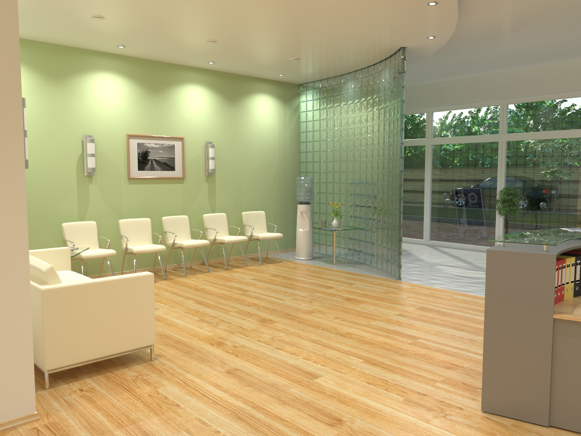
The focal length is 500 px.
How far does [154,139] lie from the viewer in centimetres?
803

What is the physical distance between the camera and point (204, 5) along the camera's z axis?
5.39 m

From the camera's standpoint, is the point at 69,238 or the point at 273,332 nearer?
the point at 273,332

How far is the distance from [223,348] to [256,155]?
5458mm

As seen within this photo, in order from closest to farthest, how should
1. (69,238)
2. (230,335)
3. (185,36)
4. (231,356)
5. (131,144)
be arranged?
1. (231,356)
2. (230,335)
3. (185,36)
4. (69,238)
5. (131,144)

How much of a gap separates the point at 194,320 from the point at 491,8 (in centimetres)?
494

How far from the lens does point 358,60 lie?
7956 mm

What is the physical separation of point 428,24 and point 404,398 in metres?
4.47

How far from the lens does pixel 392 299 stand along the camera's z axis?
6283mm

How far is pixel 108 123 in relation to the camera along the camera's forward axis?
752 centimetres

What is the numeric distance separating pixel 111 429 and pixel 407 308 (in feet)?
12.2

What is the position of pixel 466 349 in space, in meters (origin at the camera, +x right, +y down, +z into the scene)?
(1.56, 1.17, 4.47)

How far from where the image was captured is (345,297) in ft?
20.9

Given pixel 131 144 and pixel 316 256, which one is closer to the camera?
pixel 131 144

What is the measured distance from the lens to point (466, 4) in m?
5.78

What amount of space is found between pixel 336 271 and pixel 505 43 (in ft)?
14.1

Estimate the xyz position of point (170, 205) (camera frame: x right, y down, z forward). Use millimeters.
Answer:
(-1980, -211, 8304)

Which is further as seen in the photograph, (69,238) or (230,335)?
(69,238)

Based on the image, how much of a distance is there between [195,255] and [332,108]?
12.0 feet

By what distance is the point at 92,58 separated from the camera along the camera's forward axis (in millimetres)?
7310

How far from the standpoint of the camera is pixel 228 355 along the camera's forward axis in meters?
4.34

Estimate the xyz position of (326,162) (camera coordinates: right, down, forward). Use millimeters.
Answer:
(687, -1065, 9589)

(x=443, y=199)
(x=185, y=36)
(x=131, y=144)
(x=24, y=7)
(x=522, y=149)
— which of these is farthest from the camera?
(x=443, y=199)
